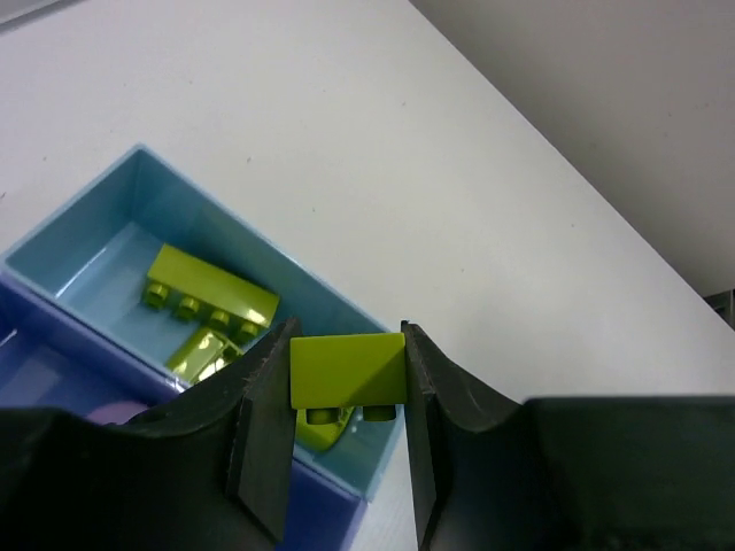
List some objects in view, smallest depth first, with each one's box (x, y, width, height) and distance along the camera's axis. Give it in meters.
1. dark blue bin: [0, 273, 365, 278], 0.203 m
2. light blue bin: [3, 146, 399, 352], 0.226 m

